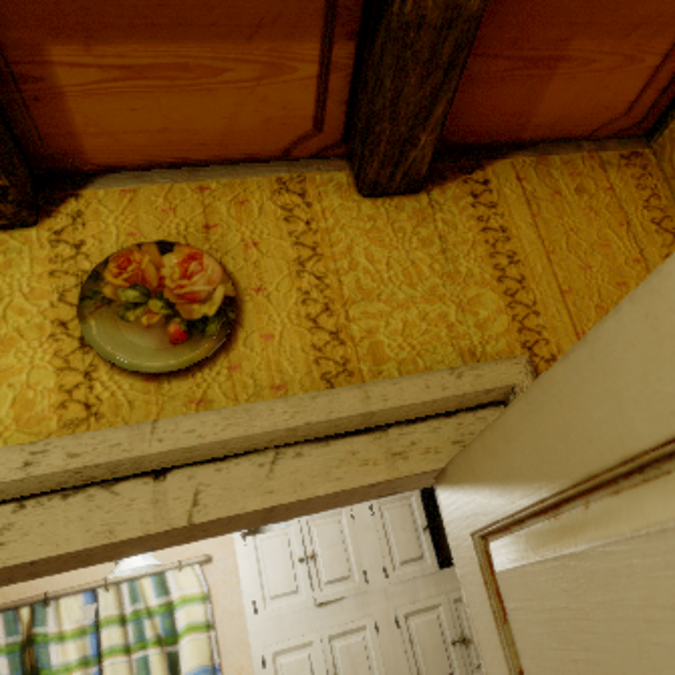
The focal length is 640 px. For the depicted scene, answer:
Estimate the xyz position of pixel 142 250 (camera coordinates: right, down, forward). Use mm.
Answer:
(-395, -181, 1415)

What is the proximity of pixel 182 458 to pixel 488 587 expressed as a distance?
1.99 feet

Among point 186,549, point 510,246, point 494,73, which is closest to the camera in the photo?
point 494,73

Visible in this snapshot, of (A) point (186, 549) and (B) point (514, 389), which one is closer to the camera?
(B) point (514, 389)

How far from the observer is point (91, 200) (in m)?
1.49

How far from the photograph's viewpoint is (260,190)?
60.8 inches

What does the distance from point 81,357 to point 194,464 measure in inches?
12.6

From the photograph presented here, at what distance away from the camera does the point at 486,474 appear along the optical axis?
1.06m

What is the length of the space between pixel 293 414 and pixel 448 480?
1.10 feet

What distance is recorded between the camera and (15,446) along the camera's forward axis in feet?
3.90

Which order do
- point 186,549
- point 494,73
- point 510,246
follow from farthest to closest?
point 186,549
point 510,246
point 494,73

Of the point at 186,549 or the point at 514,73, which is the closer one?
the point at 514,73

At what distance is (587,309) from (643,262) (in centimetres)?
23

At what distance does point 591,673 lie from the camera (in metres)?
0.80

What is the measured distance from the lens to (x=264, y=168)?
1572mm

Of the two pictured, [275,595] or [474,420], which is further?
[275,595]

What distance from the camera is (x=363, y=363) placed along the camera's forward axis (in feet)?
4.57

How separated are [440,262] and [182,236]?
583 millimetres

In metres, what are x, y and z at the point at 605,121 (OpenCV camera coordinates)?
(0.73, -0.58, 1.66)

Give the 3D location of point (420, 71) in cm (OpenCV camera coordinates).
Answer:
(16, -51, 122)

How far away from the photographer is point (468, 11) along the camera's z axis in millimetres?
1105

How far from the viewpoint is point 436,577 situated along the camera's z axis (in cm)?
328

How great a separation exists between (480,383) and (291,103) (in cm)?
72
